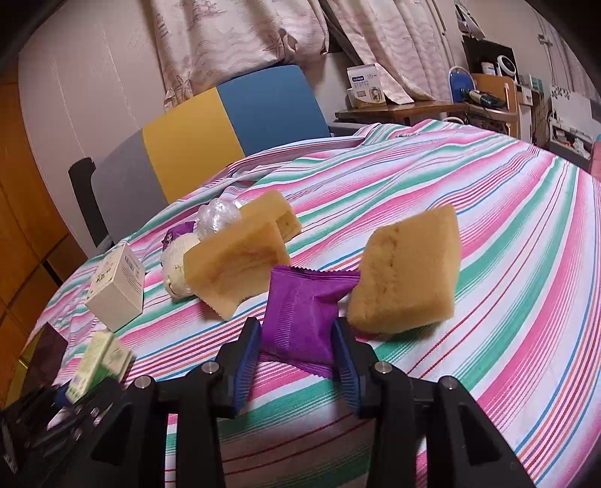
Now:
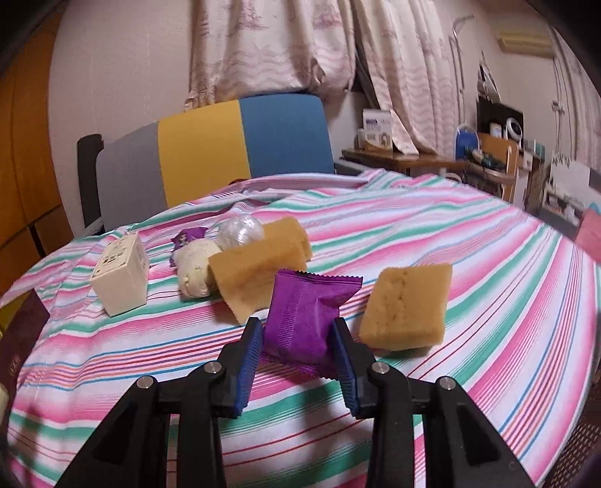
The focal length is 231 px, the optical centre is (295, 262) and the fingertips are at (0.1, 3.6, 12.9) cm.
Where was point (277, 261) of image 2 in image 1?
[247, 244]
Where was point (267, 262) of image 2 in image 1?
[236, 247]
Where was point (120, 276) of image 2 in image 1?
[111, 292]
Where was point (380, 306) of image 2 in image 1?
[368, 278]
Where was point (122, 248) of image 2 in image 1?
[110, 263]
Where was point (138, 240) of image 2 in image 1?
[127, 251]
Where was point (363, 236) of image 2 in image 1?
[359, 195]
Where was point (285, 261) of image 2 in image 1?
[256, 242]
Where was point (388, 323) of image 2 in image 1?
[377, 300]
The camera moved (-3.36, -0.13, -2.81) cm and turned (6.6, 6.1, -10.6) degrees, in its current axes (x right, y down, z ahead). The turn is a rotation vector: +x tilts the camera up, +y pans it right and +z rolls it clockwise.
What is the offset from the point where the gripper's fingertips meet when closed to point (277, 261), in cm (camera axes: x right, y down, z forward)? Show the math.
Match in image 1: (247, 244)
Lens distortion: small
Without the rotation = (247, 244) rotated by (-6.6, -6.1, 10.6) degrees = (223, 259)
Shift in x = 223 - 277 = -54 px
Pixels from centre = 223 - 295 = -72 px
Depth = (focal length × move right - pixels from centre × move ahead) / shift = (231 × (-3.36) - (-72) × (-2.81)) / (-54) = (-776.16 - 202.32) / (-54) = -978.48 / (-54) = 18.1 cm
Right of the camera = (x - centre x) × depth / focal length = (277 - 295) × 18.1 / 231 = -1.4 cm
Down from the camera = (y - centre y) × depth / focal length = (261 - 262) × 18.1 / 231 = -0.1 cm
From the fingertips = (right, down, depth) - fingertips = (-1.4, -0.1, 18.1) - (0.1, 3.6, 12.9) = (-1.5, -3.7, 5.2) cm
Between the fingers? no
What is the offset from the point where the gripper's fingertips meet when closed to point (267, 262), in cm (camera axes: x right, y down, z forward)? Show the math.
Match in image 1: (236, 247)
Lens distortion: small
Without the rotation = (236, 247) rotated by (-6.6, -6.1, 10.6) degrees = (211, 260)
Shift in x = 211 - 267 = -56 px
Pixels from centre = 211 - 295 = -84 px
Depth = (focal length × move right - pixels from centre × move ahead) / shift = (231 × (-3.36) - (-84) × (-2.81)) / (-56) = (-776.16 - 236.04) / (-56) = -1012.2 / (-56) = 18.1 cm
Right of the camera = (x - centre x) × depth / focal length = (267 - 295) × 18.1 / 231 = -2.2 cm
Down from the camera = (y - centre y) × depth / focal length = (262 - 262) × 18.1 / 231 = 0.0 cm
From the fingertips = (right, down, depth) - fingertips = (-2.2, 0.0, 18.1) - (0.1, 3.6, 12.9) = (-2.3, -3.6, 5.2) cm
Between the fingers? no
